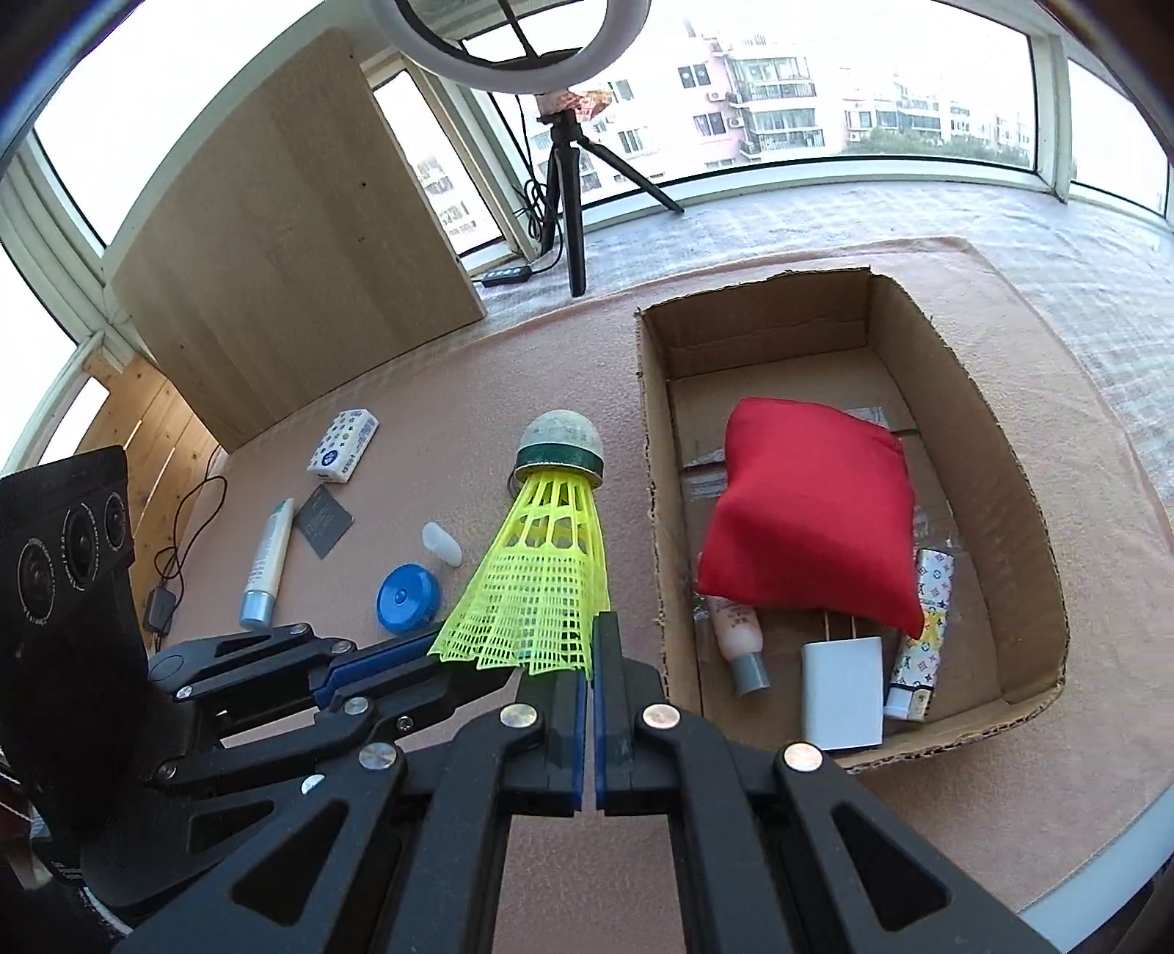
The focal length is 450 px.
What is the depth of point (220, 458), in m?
0.628
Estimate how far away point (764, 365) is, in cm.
28.8
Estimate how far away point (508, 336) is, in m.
0.440
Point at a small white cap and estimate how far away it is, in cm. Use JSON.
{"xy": [442, 545], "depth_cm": 28.8}
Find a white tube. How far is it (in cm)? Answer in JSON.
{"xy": [265, 562], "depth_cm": 35.7}
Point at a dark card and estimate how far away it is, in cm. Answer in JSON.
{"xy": [323, 519], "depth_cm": 39.2}
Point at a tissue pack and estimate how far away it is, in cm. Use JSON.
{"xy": [341, 445], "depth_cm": 39.9}
